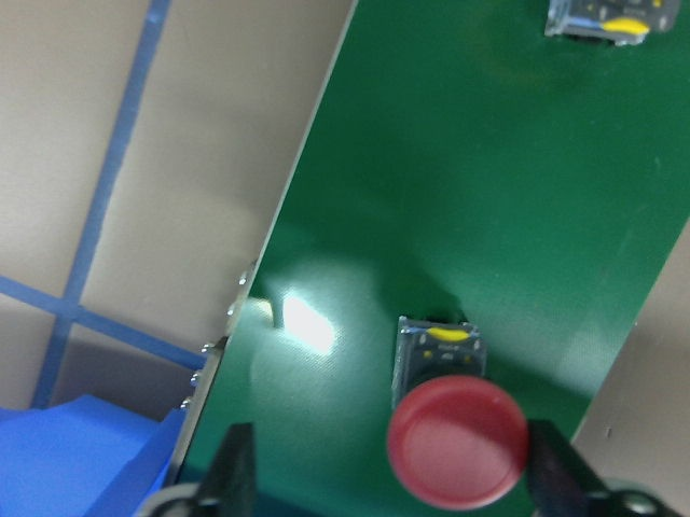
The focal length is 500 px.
**Please tell me the depth of pixel (248, 108) as seen from the camera. A rough figure will do.**
About 259 mm from the camera.

**Please tell me the depth of pixel (291, 383) as seen from the camera. A rough figure will do.**
About 212 mm from the camera.

**Please tell me the depth of pixel (540, 411) as seen from the camera. A rough figure will do.**
About 208 mm from the camera.

**Please tell me the depth of pixel (494, 122) as seen from the camera. A rough figure will do.**
About 192 mm from the camera.

**Please tell me the depth of the red button located at (457, 443) as seen from the camera. A rough figure will do.**
About 149 mm from the camera.

**Please tell me the depth of pixel (84, 348) as seen from the camera. A rough figure will do.**
About 285 mm from the camera.

**please estimate depth for pixel (266, 182)
A rough figure will do.**
Estimated at 265 mm.

